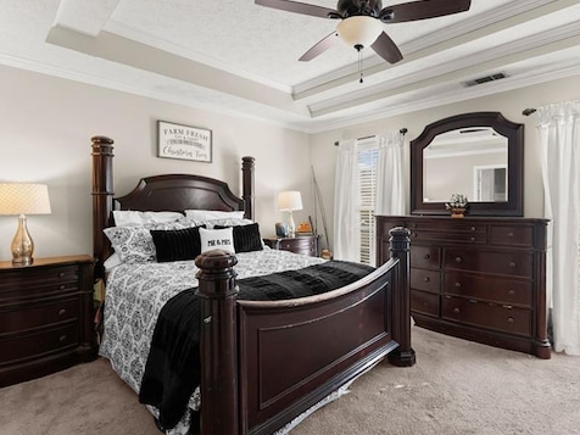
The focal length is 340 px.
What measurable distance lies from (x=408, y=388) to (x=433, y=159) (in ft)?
8.24

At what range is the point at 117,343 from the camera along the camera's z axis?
2.62m

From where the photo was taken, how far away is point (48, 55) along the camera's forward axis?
3.04 meters

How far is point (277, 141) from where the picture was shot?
16.1 feet

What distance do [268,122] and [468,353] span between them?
370 centimetres

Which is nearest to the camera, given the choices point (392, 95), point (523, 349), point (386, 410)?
point (386, 410)

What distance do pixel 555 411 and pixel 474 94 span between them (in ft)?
9.56

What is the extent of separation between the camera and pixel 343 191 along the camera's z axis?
15.5 ft

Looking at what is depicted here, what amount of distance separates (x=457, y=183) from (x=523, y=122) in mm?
846

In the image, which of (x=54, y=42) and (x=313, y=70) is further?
(x=313, y=70)

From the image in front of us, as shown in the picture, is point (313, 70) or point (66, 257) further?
point (313, 70)

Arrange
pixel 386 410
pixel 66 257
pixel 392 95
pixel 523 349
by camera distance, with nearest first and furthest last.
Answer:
pixel 386 410 → pixel 523 349 → pixel 66 257 → pixel 392 95

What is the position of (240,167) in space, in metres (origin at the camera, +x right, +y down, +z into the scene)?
(-0.61, -0.65, 4.49)

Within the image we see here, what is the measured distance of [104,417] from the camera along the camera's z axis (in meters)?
2.18

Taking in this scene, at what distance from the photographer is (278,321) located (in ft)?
5.77

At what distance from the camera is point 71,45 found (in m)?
2.91

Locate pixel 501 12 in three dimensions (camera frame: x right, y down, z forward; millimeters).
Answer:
(1646, -1592, 2416)

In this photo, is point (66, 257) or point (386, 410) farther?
point (66, 257)

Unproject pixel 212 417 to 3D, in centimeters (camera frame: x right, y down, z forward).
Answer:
(-32, 85, 148)

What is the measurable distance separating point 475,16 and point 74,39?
10.6 ft

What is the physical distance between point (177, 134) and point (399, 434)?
3535mm

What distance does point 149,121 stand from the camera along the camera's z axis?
380 cm

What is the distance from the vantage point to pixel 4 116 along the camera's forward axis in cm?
307
